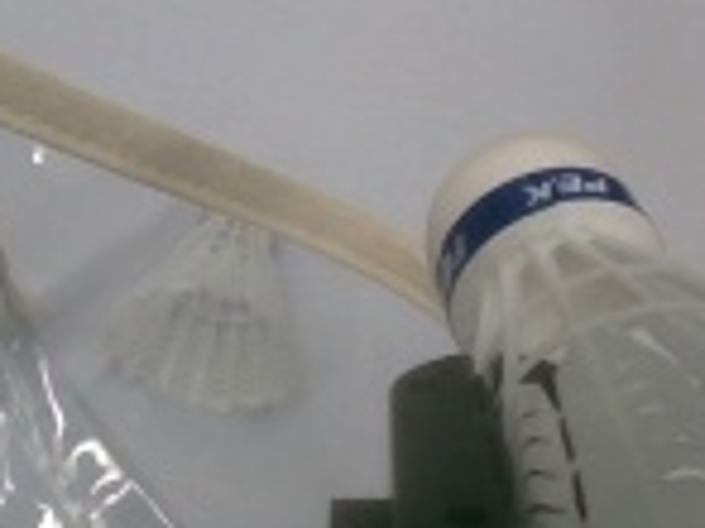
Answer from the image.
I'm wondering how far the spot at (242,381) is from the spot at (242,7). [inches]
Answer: ~6.0 in
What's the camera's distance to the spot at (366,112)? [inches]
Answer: ~16.3 in
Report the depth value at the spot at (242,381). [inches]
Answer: ~14.3 in
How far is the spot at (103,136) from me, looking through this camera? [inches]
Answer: ~7.1 in
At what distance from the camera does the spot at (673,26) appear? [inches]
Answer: ~18.3 in
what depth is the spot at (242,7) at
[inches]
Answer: ~16.6 in
